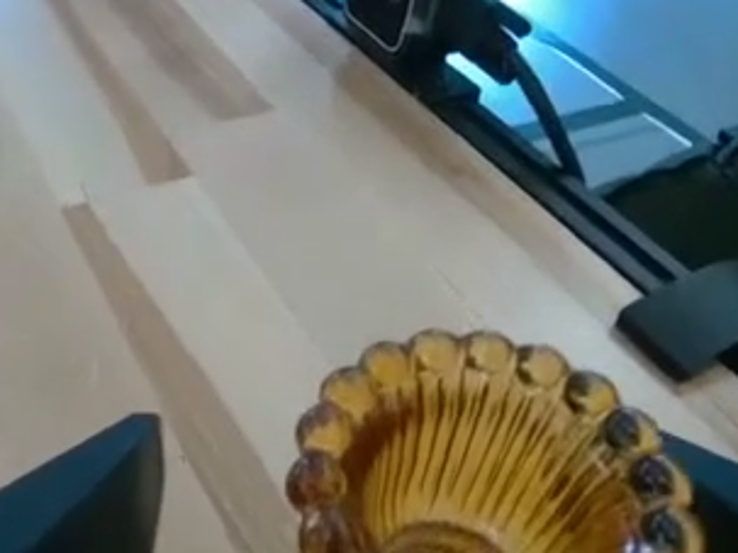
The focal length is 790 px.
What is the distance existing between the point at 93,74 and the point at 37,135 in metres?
0.049

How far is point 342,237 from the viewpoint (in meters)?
0.259

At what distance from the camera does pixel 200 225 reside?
254mm

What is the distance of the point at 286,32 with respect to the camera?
0.366 metres

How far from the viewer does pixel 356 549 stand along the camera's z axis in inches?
2.74

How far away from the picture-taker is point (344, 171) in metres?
0.287

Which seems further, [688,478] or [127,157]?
[127,157]

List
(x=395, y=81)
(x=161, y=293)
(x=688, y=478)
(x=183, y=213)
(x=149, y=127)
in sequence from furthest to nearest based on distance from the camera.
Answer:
1. (x=395, y=81)
2. (x=149, y=127)
3. (x=183, y=213)
4. (x=161, y=293)
5. (x=688, y=478)

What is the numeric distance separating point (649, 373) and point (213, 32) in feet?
0.794

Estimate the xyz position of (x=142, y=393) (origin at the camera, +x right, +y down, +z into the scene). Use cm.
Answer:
(-5.9, 3.0, 20.0)

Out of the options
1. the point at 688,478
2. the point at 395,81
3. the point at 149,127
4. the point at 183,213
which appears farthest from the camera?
the point at 395,81

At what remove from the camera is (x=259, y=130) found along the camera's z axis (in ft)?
0.987

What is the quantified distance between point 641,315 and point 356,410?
0.562 feet

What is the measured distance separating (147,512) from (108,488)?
0.052ft

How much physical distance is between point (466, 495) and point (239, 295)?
0.494ft

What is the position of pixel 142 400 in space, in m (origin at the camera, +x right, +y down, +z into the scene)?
(-0.058, 0.032, 0.198)

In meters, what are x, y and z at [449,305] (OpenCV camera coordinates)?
(0.024, 0.009, 0.240)

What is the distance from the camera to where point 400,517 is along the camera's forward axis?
3.54 inches

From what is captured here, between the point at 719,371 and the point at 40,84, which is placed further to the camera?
the point at 40,84

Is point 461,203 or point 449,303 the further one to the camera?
point 461,203

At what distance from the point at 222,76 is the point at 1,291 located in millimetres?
146

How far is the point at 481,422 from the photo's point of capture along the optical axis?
90mm

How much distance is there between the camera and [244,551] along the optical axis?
170 millimetres
